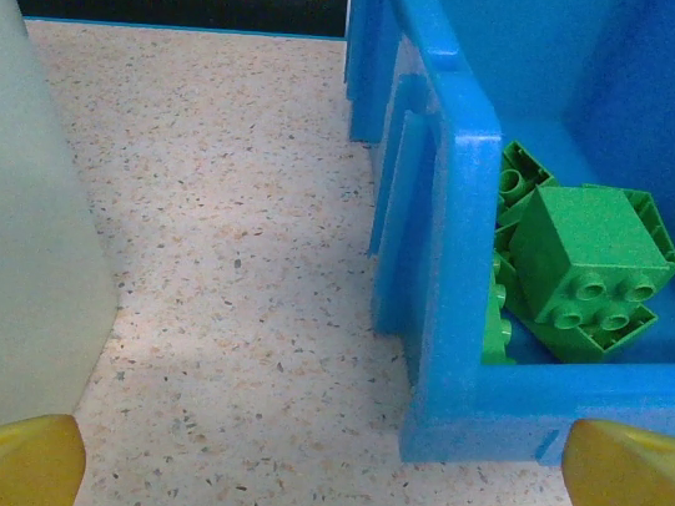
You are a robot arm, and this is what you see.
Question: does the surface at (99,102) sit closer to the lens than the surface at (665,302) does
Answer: no

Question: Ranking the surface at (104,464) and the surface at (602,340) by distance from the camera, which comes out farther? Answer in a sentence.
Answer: The surface at (602,340) is the more distant one.

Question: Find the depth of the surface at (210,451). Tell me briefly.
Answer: 6.3 inches.

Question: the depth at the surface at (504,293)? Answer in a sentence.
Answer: Its depth is about 7.0 inches.

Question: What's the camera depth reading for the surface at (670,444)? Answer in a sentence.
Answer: I'd say 3.1 inches.

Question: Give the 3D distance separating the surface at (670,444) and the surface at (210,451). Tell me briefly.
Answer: Roughly 5.2 inches in a straight line.

